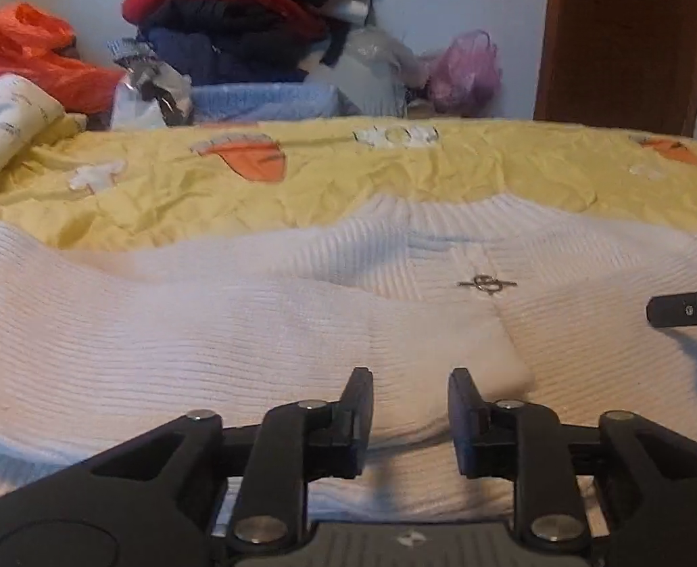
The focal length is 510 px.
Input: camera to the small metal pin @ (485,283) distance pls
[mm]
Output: It's roughly 305 millimeters from the lens.
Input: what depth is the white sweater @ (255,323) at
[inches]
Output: Maybe 9.2 inches.
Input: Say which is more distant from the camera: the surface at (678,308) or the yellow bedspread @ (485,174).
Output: That would be the yellow bedspread @ (485,174).
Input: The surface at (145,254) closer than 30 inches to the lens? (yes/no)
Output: Yes.
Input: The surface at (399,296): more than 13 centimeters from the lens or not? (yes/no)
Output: Yes.
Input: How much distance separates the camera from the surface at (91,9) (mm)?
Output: Its depth is about 1995 millimeters.
